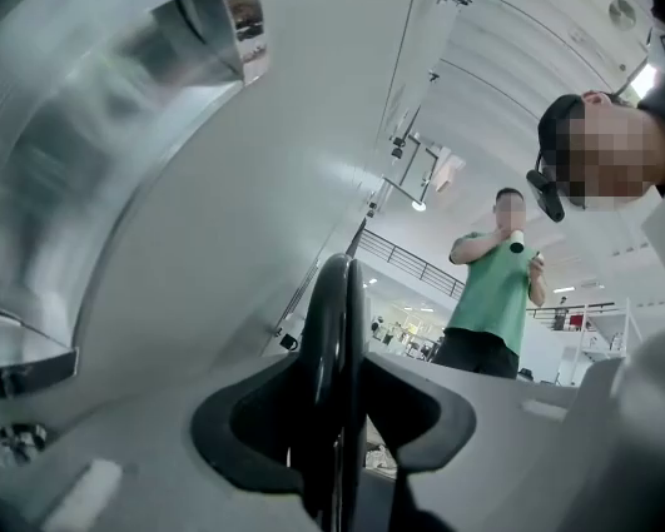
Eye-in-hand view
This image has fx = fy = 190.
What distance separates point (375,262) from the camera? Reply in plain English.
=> The depth is 7.77 m.
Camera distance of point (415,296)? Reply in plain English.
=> Roughly 7.72 m.
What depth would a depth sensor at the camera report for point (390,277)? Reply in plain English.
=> About 7.73 m from the camera.
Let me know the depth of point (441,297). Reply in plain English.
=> 7.43 m from the camera.
